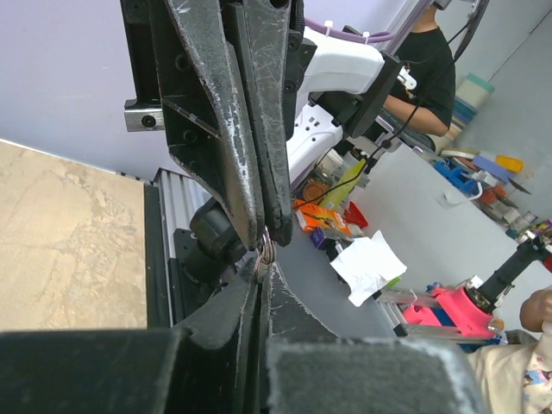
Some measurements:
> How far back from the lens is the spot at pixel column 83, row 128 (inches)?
Somewhere near 24.8 in.
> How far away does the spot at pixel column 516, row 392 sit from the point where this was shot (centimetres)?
The camera is 80.7 cm from the spot at pixel column 516, row 392.
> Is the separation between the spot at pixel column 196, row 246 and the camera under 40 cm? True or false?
False.
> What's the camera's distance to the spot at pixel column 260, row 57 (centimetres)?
Around 10.6 cm.
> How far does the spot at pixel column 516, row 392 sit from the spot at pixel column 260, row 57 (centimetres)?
Around 103.2 cm.
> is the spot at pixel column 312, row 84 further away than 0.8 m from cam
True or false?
False.
